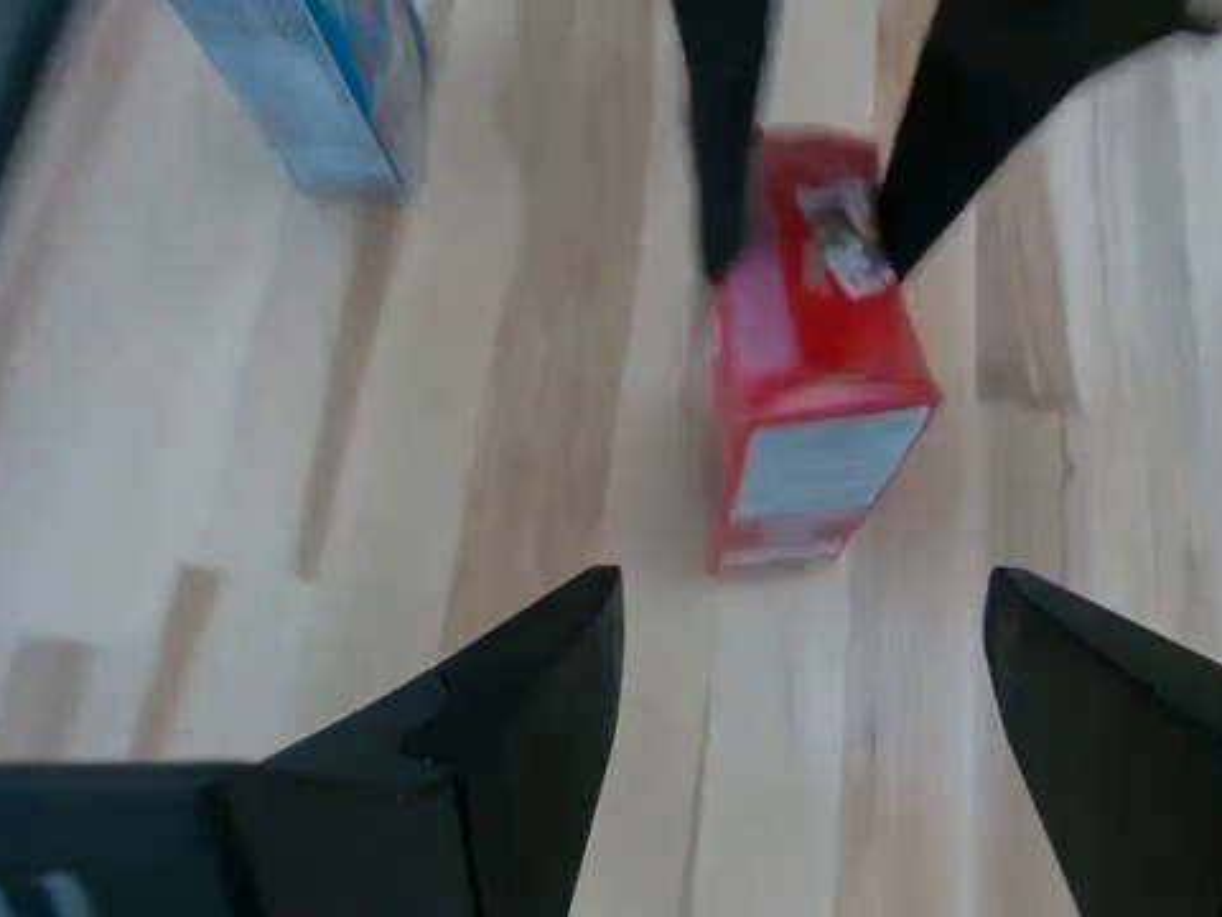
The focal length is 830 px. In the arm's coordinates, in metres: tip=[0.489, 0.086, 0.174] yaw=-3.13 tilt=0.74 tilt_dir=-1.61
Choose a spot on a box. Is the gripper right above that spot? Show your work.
Box: pixel (821, 385)
Where the gripper would land: (744, 719)
Gap right in the picture: about 0.008 m
Gap up in the picture: about 0.052 m
Picture right, in the arm's axes = (cos(yaw), sin(yaw)) = (cos(-3.13), sin(-3.13)) = (-1.000, -0.012)
Picture up, in the arm's axes = (-sin(yaw), cos(yaw)) = (0.012, -1.000)
Move = gap right * picture right + gap up * picture up = 0.008 * (-1.000, -0.012) + 0.052 * (0.012, -1.000) = (-0.007, -0.052) m
New position = tip + move = (0.489, 0.086) + (-0.007, -0.052) = (0.482, 0.034) m
Distance to move = sqrt((-0.007)^2 + (-0.052)^2) = 0.052 m
Lined up (within 0.02 m)? 0.052 >= 0.02, so no
